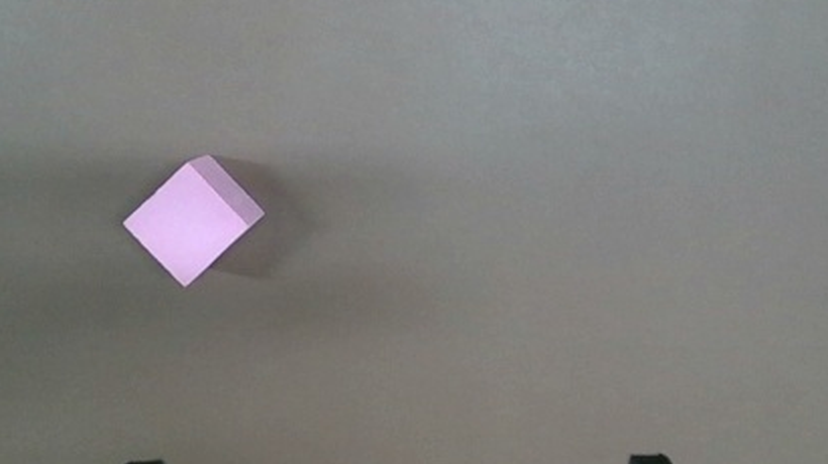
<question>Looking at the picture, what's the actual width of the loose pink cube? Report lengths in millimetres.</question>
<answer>Roughly 76 millimeters.</answer>
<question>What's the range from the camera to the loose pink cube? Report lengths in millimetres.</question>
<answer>Roughly 518 millimeters.</answer>
